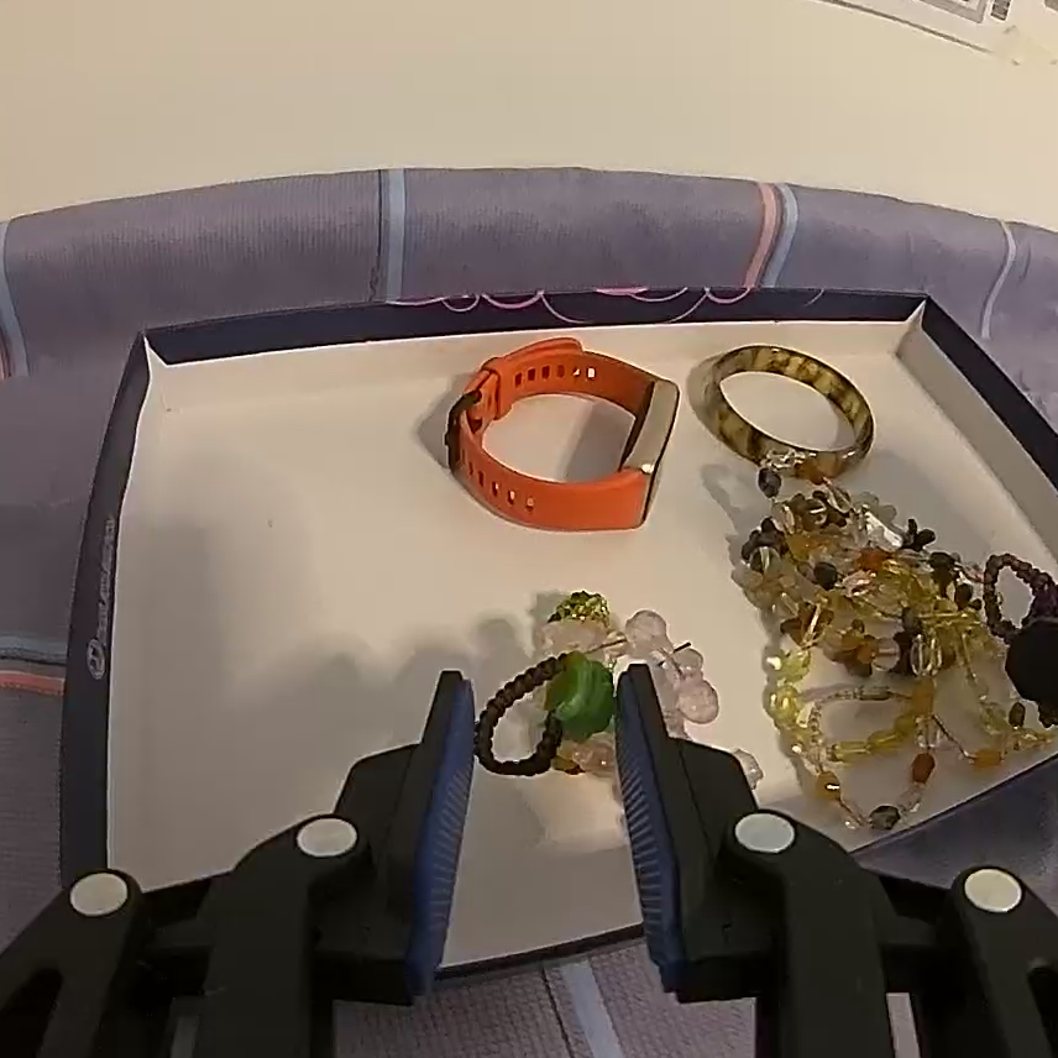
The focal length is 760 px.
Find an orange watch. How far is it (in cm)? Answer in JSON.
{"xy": [556, 362], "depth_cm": 23.6}
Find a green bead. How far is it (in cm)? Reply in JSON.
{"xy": [584, 692], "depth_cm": 12.6}
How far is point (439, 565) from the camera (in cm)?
19.3
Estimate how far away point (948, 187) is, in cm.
34.3
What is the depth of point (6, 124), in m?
0.213
